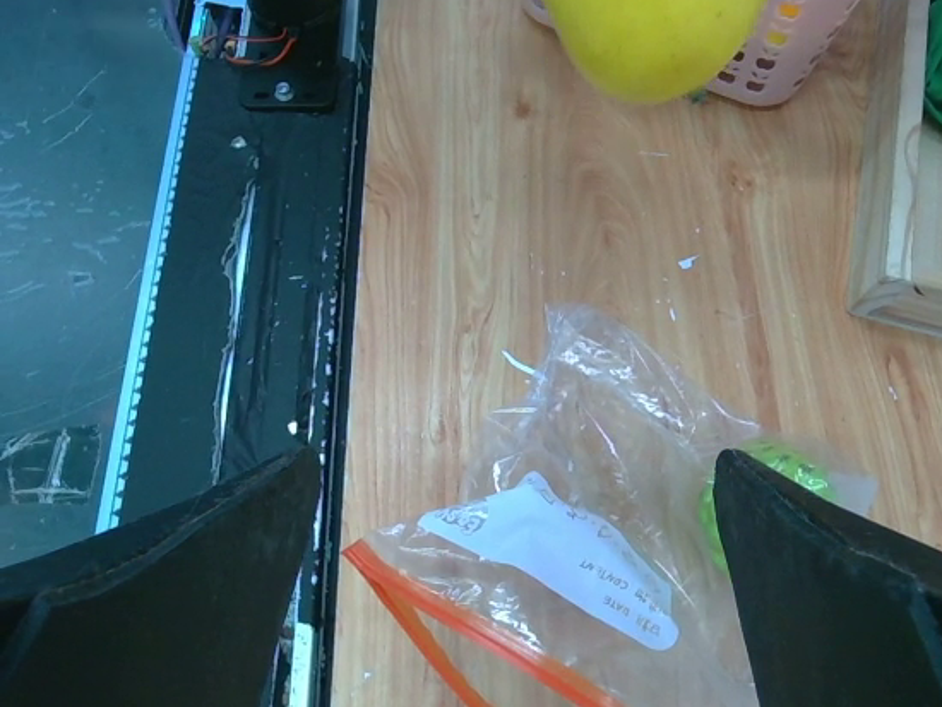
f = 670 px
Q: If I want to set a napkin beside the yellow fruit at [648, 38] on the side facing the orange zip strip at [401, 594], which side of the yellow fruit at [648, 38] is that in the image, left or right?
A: left
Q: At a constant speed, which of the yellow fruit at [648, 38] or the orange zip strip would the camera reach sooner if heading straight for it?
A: the yellow fruit
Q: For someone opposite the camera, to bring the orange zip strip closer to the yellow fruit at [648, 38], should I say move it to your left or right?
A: left
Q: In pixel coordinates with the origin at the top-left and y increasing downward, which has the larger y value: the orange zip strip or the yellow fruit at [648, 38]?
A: the orange zip strip
